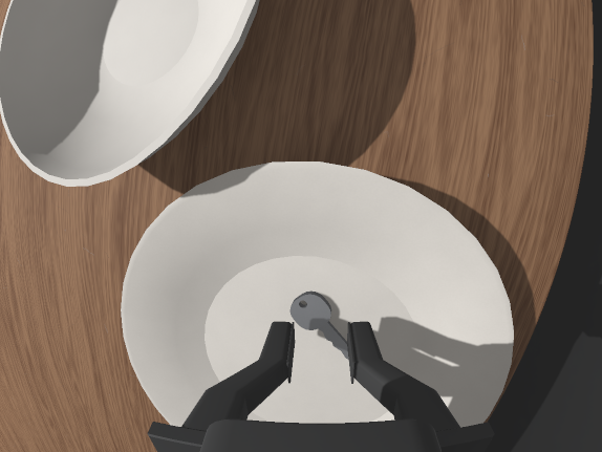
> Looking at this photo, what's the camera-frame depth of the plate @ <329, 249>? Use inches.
5.8 inches
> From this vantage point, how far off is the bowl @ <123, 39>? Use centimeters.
14.6 centimeters
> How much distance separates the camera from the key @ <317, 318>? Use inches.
6.1 inches
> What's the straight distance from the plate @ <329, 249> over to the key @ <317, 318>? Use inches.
1.4 inches
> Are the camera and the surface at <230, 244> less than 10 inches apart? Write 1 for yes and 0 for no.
1
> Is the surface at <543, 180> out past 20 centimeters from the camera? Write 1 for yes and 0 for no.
0
